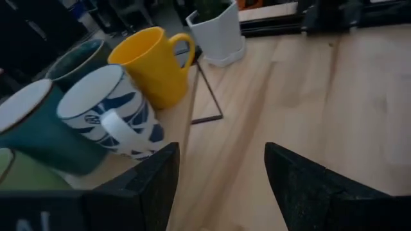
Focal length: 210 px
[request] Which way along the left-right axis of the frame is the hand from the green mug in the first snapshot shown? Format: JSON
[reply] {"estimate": "right"}
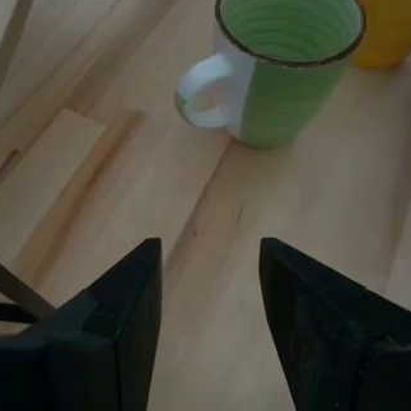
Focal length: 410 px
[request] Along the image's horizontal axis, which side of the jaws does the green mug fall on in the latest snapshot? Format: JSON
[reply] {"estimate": "right"}
